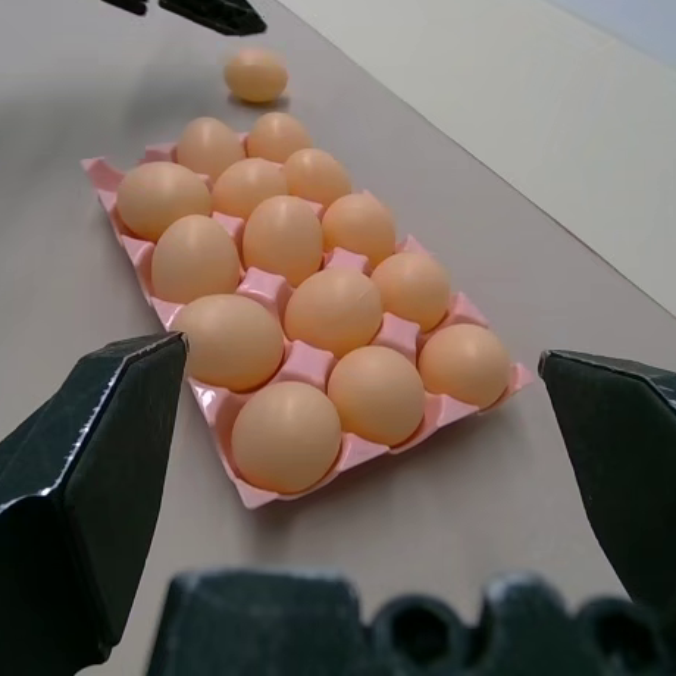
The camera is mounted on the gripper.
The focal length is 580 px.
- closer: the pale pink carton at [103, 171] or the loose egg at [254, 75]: the pale pink carton
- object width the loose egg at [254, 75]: 4.9 cm
